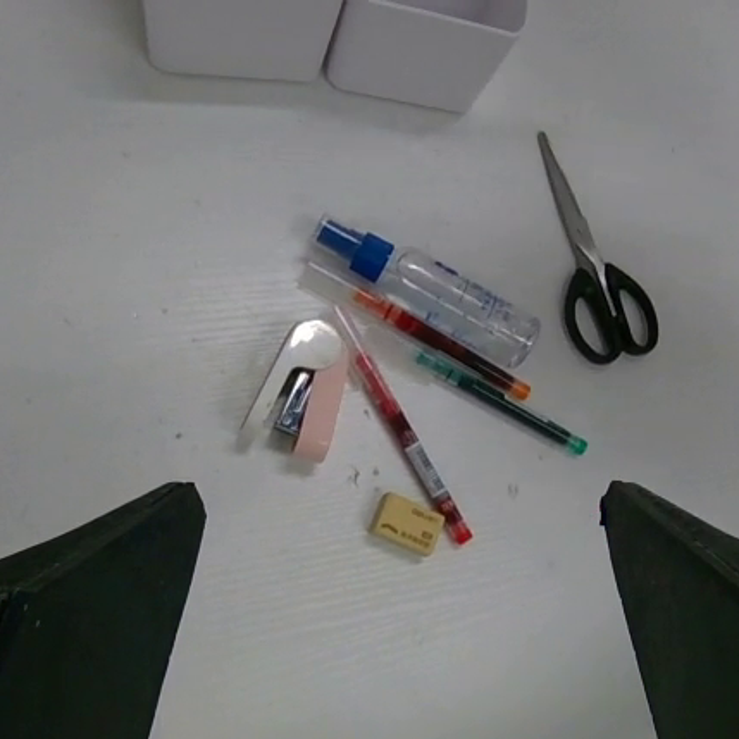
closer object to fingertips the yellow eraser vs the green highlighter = yellow eraser
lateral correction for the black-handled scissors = right
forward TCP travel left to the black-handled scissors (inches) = 9.7
